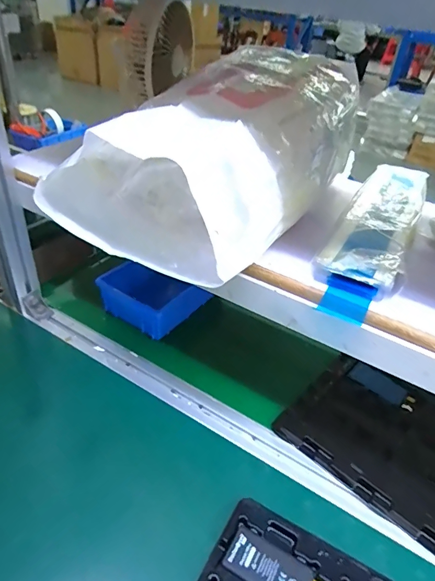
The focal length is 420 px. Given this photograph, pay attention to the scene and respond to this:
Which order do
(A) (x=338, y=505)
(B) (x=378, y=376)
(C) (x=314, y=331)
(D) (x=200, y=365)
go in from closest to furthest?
1. (C) (x=314, y=331)
2. (A) (x=338, y=505)
3. (B) (x=378, y=376)
4. (D) (x=200, y=365)

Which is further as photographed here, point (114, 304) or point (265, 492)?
point (114, 304)

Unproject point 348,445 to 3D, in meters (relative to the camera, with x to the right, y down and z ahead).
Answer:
(0.163, 0.193, 0.521)

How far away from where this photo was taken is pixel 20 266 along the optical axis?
63.9cm

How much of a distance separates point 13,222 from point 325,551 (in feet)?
1.844

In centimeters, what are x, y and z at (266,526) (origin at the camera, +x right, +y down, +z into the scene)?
(5.1, 24.4, 43.4)

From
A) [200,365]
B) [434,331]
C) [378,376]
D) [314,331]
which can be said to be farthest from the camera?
[200,365]

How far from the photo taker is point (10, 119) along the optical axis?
3.951 feet

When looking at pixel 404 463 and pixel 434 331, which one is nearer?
pixel 434 331

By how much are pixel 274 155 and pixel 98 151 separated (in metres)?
0.156

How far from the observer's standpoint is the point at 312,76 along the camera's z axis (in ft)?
1.565

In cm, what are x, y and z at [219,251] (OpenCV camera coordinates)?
(0.2, -3.4, 36.5)

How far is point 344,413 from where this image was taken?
0.560 meters

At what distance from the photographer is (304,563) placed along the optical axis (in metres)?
0.411

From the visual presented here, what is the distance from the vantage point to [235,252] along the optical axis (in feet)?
1.246

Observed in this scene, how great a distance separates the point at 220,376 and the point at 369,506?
285 mm

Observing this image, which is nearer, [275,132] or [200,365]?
[275,132]

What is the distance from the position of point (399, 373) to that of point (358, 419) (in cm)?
19.3

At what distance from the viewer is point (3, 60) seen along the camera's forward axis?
1083mm

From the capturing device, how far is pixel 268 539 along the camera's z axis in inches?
16.78

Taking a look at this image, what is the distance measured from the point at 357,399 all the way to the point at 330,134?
1.153ft

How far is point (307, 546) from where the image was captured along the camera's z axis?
1.381ft

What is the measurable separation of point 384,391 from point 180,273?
0.369m
